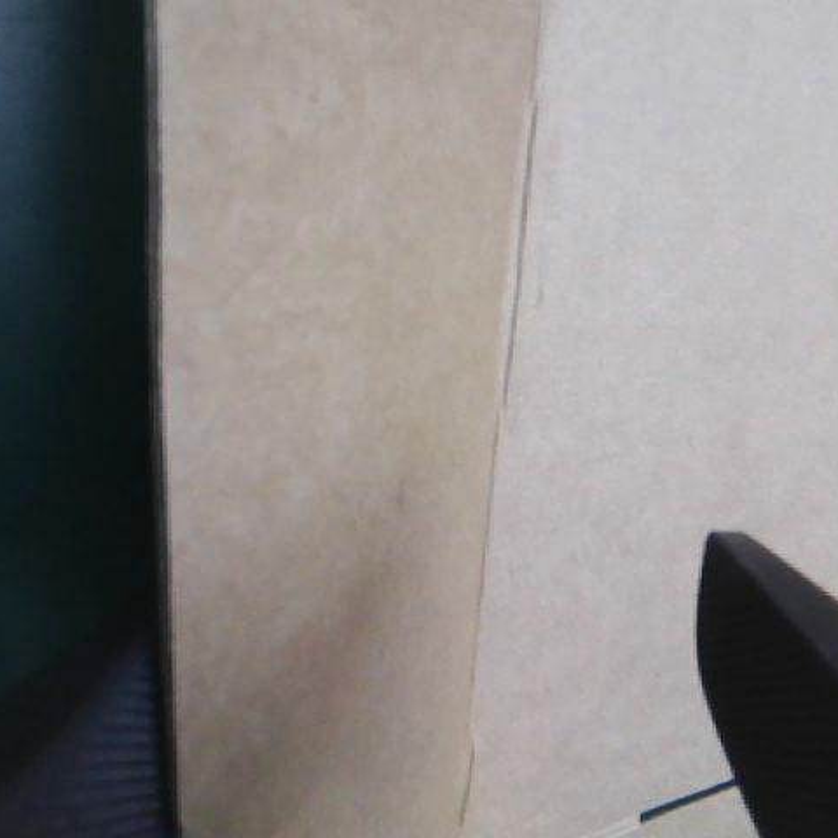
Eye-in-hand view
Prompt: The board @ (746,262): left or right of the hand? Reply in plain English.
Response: To reach the board @ (746,262), the hand has to go right.

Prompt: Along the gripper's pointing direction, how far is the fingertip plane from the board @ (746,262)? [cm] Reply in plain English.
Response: The remaining forward travel before the fingers are even with the board @ (746,262) is 10.5 cm.

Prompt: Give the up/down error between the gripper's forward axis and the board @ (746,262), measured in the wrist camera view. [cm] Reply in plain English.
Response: According to the wrist camera, the board @ (746,262) sits relative to the claw's center line at 2.3 cm up.

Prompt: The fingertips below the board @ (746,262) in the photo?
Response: Yes.

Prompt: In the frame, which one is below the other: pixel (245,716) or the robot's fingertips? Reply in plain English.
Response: In the frame, pixel (245,716) is below the robot's fingertips.

